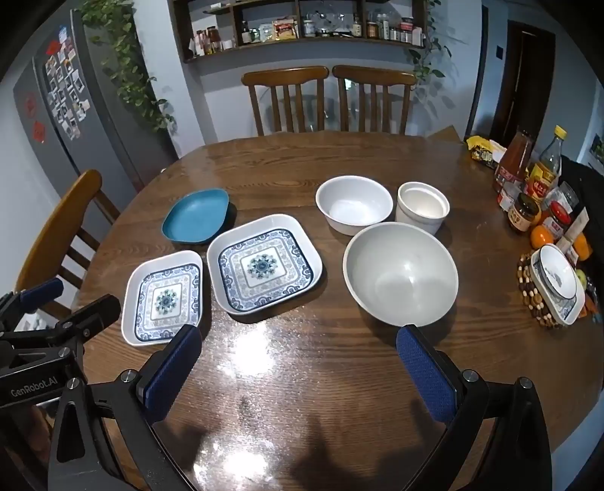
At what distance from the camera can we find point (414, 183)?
0.316 meters

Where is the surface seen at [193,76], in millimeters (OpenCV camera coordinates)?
(-594, -1021, 911)

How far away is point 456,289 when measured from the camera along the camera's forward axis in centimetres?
21.6

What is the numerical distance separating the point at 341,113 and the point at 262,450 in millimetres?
1264

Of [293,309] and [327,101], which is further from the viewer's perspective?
[327,101]

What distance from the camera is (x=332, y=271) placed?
30.8 cm

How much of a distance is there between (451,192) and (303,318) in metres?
0.388

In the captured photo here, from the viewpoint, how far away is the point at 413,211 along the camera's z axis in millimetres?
283

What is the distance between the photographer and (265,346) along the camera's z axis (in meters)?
0.255

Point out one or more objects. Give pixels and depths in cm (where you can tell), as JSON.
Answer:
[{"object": "large white bowl", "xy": [401, 273], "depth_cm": 28.8}, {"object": "medium white bowl", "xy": [354, 204], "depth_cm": 37.0}, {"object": "small white cup-bowl", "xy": [422, 207], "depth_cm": 31.2}, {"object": "beaded trivet", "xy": [533, 298]}, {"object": "blue square dish", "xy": [196, 216], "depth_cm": 39.6}]

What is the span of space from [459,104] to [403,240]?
1413 mm

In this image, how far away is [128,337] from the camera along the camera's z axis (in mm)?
256

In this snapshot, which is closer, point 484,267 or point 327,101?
point 484,267

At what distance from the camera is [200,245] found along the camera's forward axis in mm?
360

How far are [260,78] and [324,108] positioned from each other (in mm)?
386

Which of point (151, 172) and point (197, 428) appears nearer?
point (197, 428)

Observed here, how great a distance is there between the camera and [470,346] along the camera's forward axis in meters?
0.220

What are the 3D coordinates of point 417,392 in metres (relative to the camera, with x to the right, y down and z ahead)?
(0.130, 0.147, 0.202)
